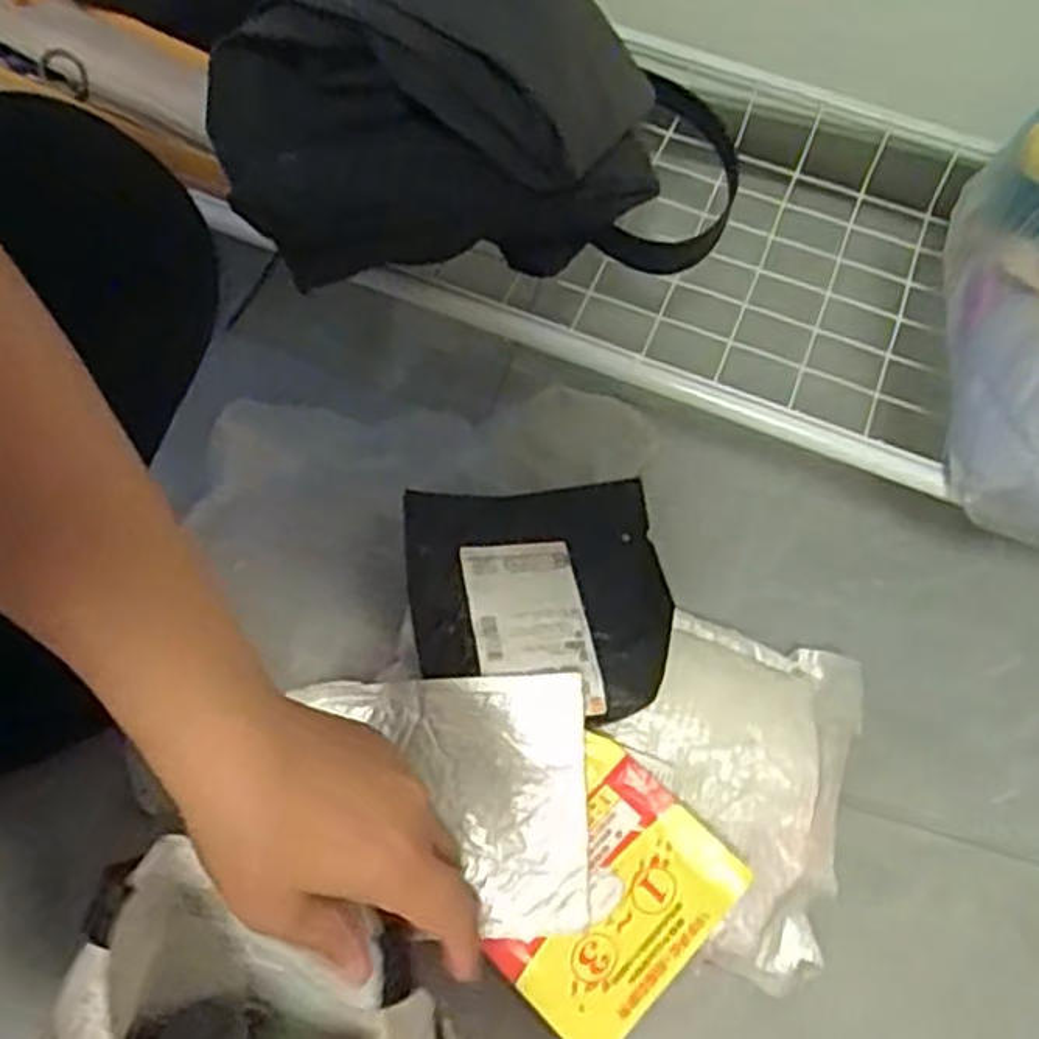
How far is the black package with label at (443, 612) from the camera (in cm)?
64.0
